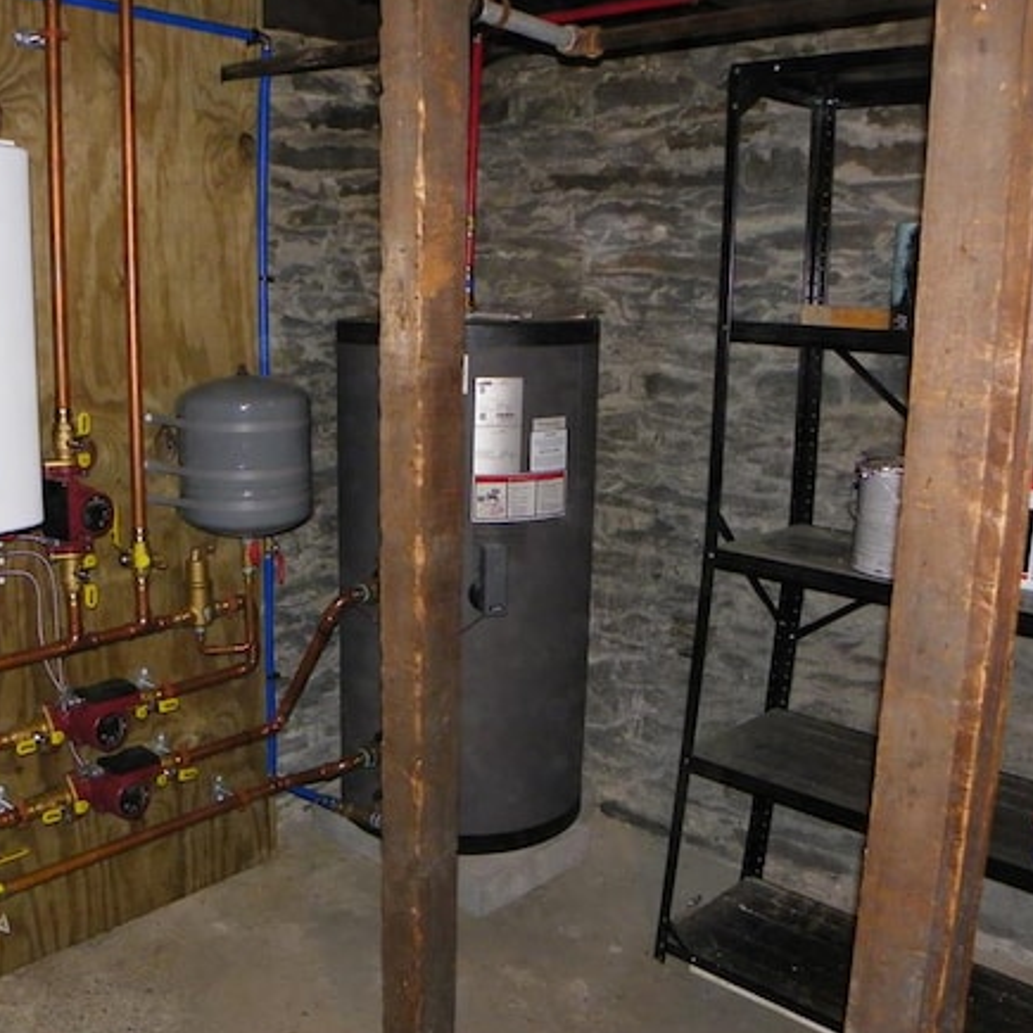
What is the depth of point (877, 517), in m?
2.24
